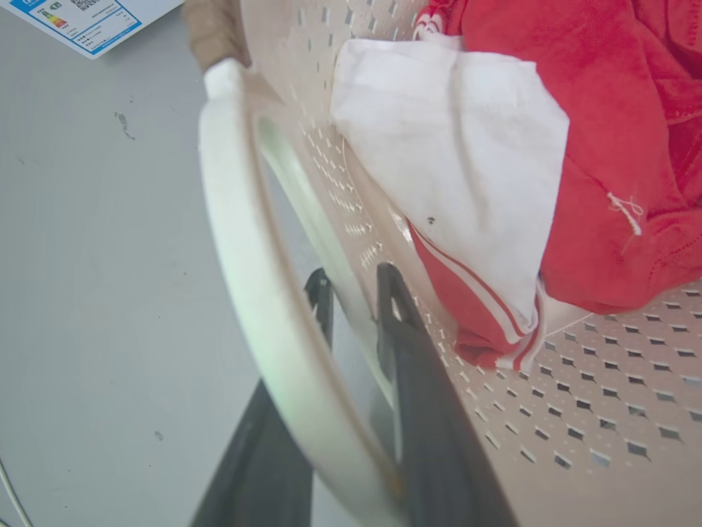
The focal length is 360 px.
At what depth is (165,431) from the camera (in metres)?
0.480

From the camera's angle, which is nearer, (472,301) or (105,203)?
(472,301)

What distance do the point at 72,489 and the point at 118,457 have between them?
92 millimetres

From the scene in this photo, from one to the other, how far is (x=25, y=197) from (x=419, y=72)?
0.562m

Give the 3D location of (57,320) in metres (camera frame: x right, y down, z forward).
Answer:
(-0.395, 0.077, 0.487)

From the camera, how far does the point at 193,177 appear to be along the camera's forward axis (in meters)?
0.455

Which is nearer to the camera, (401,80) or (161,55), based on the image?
(401,80)

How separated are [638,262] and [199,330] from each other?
45.5cm

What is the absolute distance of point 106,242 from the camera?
0.473m

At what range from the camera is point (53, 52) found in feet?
1.504

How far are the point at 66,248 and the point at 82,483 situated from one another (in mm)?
323

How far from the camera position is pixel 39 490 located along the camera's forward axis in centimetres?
50.2

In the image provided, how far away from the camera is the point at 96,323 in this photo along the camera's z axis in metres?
0.480

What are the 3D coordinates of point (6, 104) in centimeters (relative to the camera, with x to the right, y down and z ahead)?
(-46.7, -21.5, 47.2)

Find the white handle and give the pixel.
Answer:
(242, 241)

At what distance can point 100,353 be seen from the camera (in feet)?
1.581

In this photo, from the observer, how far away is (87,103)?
1.519ft
